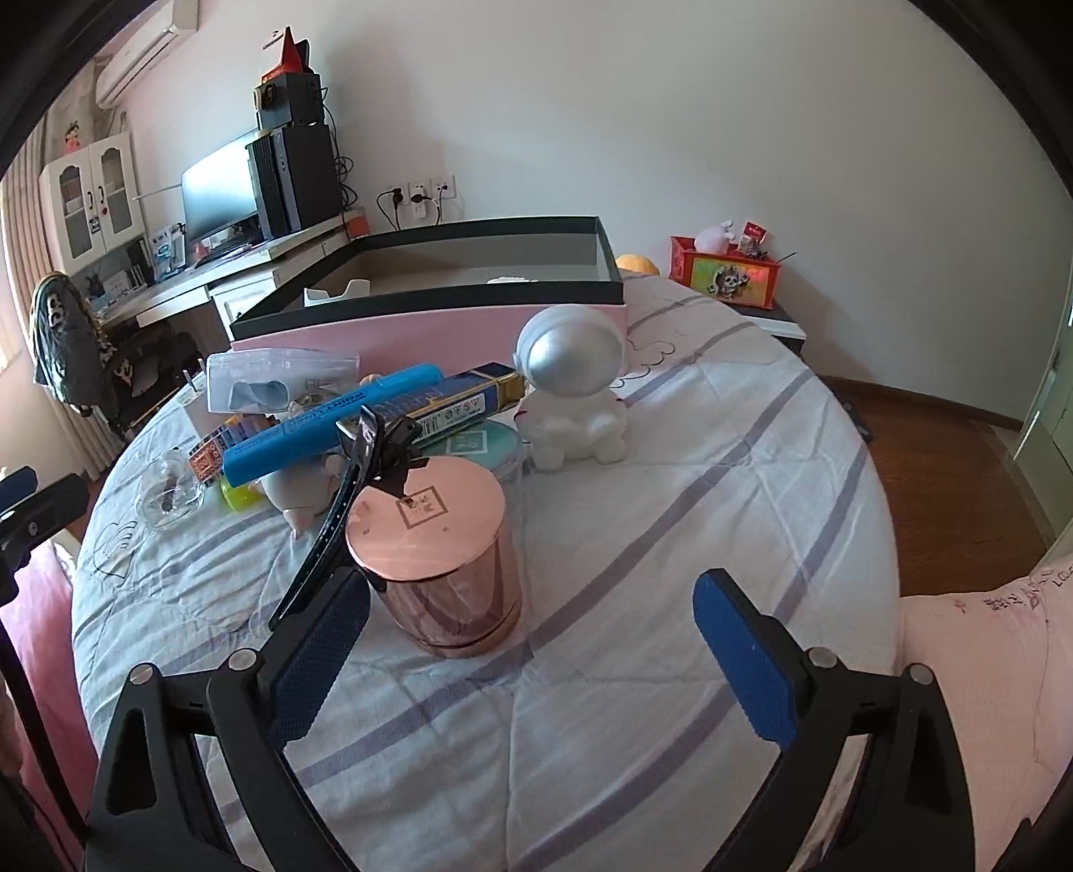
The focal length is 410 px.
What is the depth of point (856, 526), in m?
0.141
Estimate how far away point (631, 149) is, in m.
1.017
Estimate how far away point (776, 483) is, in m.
0.166
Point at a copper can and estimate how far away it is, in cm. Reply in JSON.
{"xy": [437, 552], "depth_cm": 10.0}
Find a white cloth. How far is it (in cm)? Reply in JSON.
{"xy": [597, 743], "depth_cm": 9.7}
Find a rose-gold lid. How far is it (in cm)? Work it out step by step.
Position in the image: (448, 519)
Edges: (352, 556), (501, 487)
Span in pixels = sqrt((501 - 352)^2 + (556 - 487)^2) = 164 px
Actual span: about 4.5 cm
Distance = focal length * actual span / span in pixels = 410 * 4.5 / 164 = 11.2 cm
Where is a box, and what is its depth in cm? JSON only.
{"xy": [736, 280], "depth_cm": 106.2}
